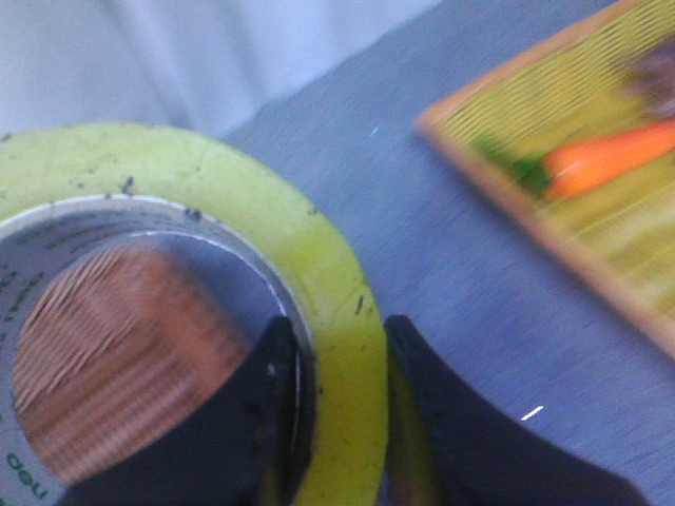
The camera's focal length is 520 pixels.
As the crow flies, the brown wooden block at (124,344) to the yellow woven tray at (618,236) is 14.2 inches.
